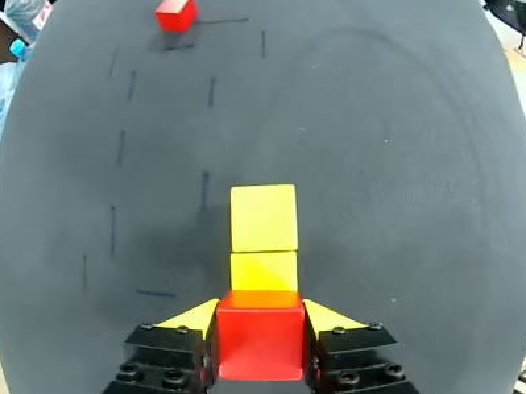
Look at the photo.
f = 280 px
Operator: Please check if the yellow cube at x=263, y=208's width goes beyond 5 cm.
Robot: no
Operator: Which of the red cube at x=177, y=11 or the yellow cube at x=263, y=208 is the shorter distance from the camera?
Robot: the yellow cube
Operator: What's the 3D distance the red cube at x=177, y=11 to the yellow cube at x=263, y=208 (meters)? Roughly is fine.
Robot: about 0.22 m
